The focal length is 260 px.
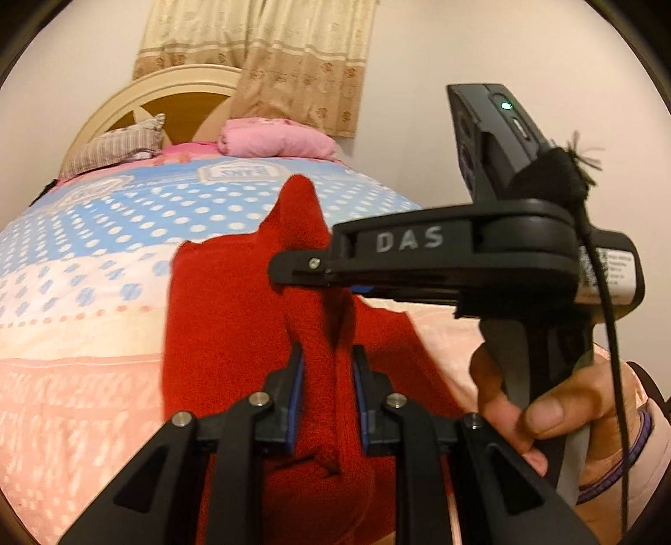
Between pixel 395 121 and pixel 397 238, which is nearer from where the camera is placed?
pixel 397 238

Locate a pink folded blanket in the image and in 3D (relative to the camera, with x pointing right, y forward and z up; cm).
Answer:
(277, 140), at (-21.6, 98.2, 63.9)

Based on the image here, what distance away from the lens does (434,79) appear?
124.2 centimetres

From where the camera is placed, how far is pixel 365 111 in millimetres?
1475

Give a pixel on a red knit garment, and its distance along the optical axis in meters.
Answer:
[227,318], 0.134 meters

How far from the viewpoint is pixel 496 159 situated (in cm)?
6.0

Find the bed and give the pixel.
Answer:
(84, 294)

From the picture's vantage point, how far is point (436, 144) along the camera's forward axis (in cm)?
144.2

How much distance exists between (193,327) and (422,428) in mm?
127

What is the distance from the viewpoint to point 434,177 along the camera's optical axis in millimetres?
1541

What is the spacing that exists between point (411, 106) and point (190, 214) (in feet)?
6.123

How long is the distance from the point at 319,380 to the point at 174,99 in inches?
64.45

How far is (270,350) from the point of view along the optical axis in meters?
0.124

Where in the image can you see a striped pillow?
[113, 148]

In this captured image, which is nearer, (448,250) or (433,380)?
(448,250)

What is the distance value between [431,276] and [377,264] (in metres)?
0.014

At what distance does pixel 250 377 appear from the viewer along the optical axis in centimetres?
11.3

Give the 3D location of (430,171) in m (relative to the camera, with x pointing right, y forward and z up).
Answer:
(0.715, 1.553, 0.794)

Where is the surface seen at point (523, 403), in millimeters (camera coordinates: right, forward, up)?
(72, 67, -43)

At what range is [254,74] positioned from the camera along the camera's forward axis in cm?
104.5

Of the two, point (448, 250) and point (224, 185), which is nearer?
point (448, 250)
